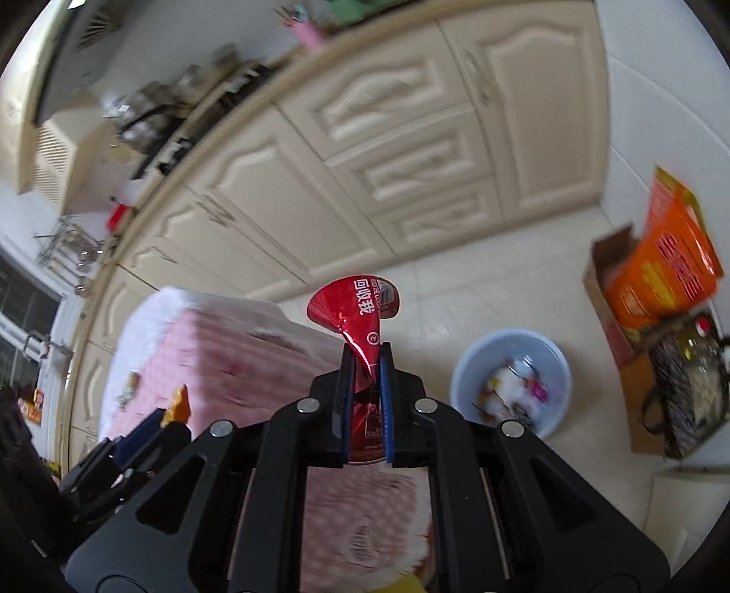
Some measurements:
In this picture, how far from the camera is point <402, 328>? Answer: The camera is 96.7 cm from point <402, 328>.
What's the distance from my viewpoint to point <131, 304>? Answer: Roughly 106.1 cm.
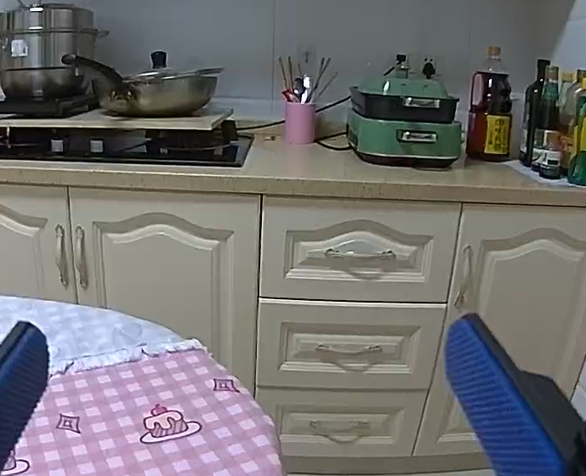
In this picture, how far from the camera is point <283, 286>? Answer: The camera is 109.3 cm from point <283, 286>.
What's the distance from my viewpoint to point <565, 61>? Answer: Roughly 127.6 cm.
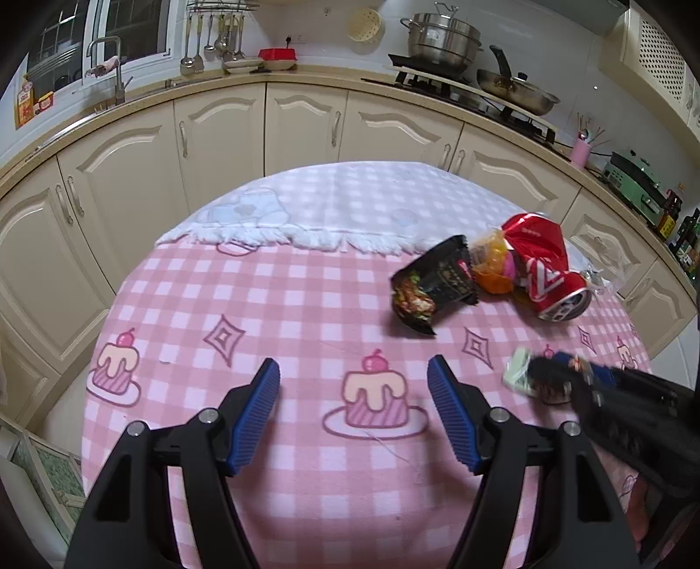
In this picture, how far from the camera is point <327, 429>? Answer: The camera is 11.9 cm from point <327, 429>.
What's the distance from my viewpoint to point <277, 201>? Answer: Roughly 24.2 cm.
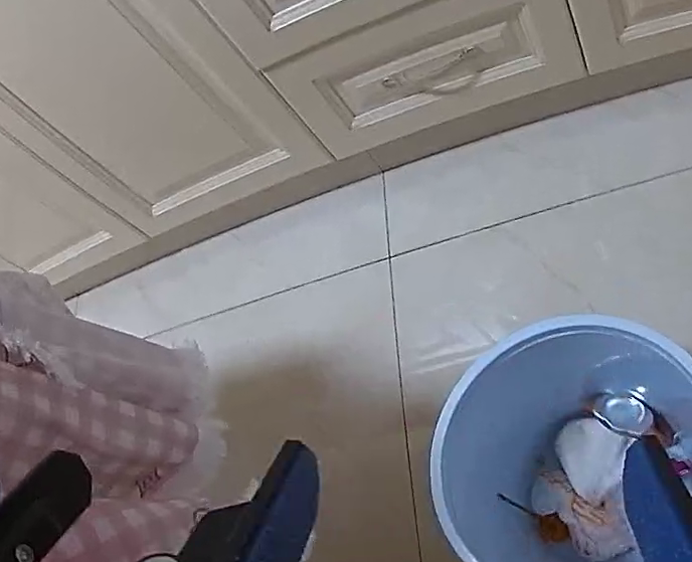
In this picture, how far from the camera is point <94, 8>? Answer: The camera is 69.0 cm from point <94, 8>.
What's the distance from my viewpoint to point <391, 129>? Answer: Roughly 92.3 cm.
